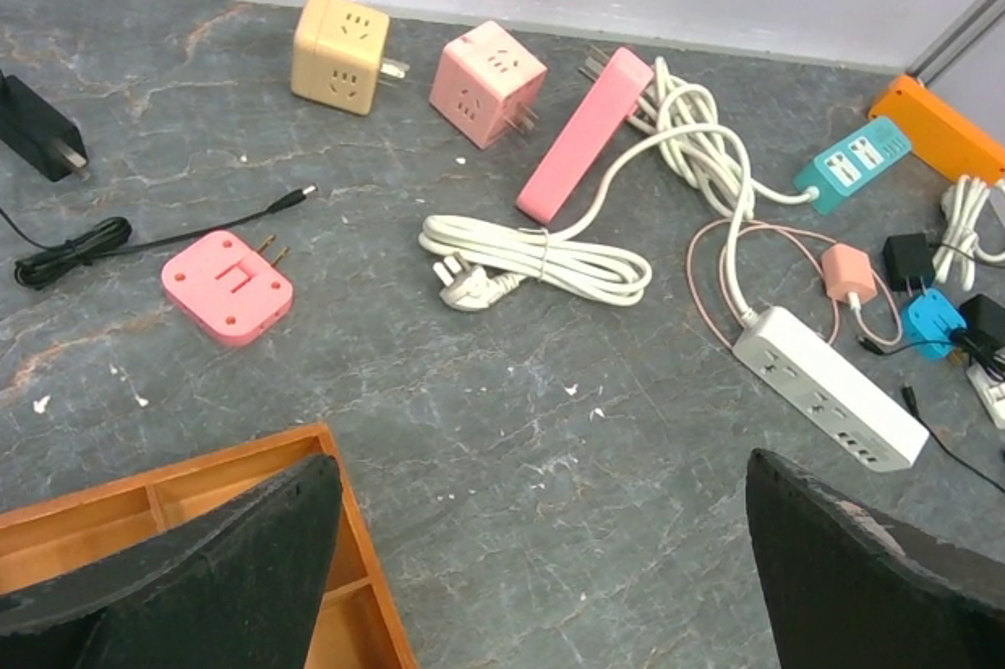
Q: One statement says the pink square plug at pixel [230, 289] is right of the image centre; another says it is left. Which should be rejected, the first or the second?
A: The first
Q: After a horizontal flip of the image, would the long white plastic power strip sit on the left side of the pink square plug?
A: Yes
Q: Is the strip of image to the left of the long white plastic power strip narrower than the strip to its right?
A: No
